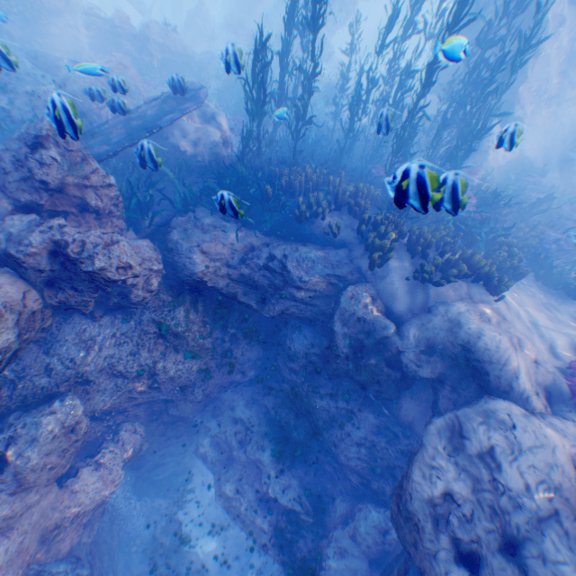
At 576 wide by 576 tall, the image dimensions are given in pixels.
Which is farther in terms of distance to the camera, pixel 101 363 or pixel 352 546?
pixel 352 546

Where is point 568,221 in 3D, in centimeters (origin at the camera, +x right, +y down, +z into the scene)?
(1178, -278, 1210)

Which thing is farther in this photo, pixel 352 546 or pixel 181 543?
pixel 181 543

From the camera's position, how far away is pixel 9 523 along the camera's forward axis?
4.77 m

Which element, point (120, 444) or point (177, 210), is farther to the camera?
point (177, 210)

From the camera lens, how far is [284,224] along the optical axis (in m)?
8.36

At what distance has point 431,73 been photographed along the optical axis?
766 cm

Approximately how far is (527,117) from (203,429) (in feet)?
72.3

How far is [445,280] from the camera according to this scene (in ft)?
22.9

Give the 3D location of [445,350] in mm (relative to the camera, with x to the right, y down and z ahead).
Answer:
(3464, 1379, 6352)

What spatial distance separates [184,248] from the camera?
6980mm

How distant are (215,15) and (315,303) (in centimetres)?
6736

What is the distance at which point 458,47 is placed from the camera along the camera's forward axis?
497cm

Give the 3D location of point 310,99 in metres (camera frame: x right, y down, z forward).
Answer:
(2.04, -16.74, 25.56)

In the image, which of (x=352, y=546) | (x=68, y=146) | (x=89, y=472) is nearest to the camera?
(x=68, y=146)

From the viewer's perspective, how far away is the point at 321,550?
6836 mm

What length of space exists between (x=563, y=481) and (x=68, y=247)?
28.5ft

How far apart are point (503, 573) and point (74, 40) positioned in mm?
25676

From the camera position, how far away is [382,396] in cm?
733

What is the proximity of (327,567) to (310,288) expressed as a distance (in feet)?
21.1

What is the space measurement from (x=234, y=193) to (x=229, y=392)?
673 centimetres

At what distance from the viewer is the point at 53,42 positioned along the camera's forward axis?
15.6 metres

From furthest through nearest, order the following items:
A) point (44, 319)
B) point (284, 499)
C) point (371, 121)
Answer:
point (371, 121), point (284, 499), point (44, 319)
